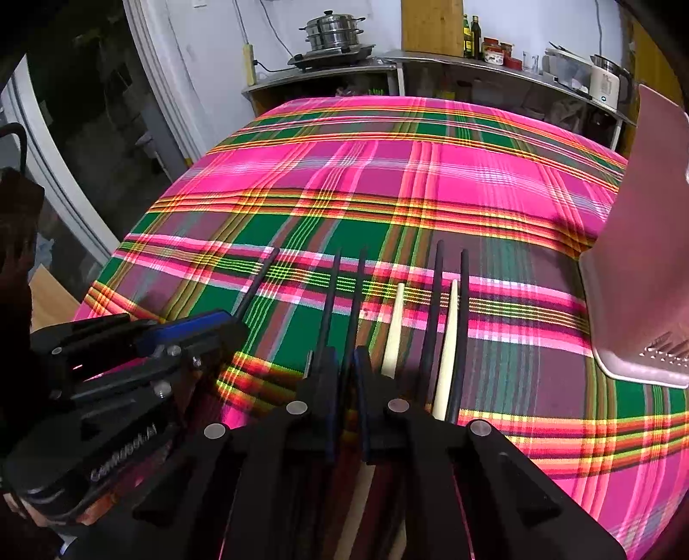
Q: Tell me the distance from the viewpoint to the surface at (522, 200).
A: Its depth is about 17.0 centimetres.
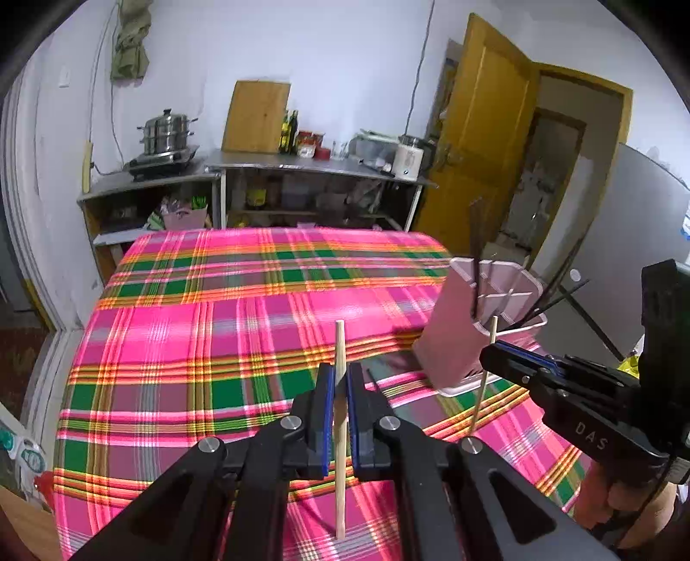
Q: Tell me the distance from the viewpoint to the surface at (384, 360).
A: Its depth is about 32.7 centimetres.
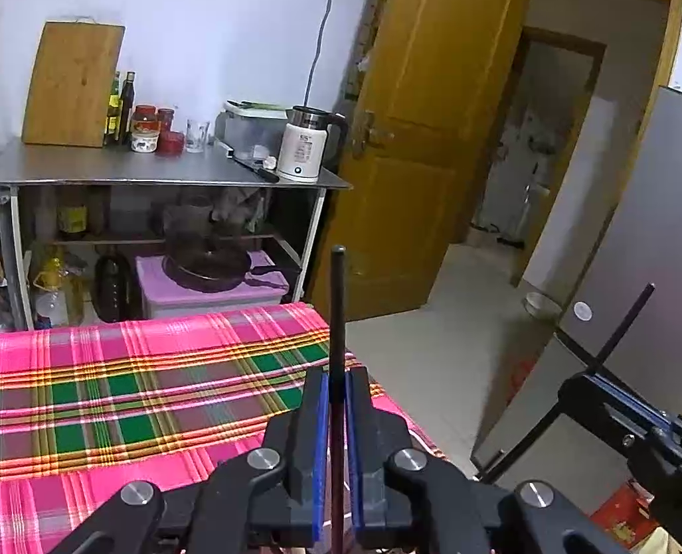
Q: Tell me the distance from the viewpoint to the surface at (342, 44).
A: Its depth is about 157.2 centimetres.
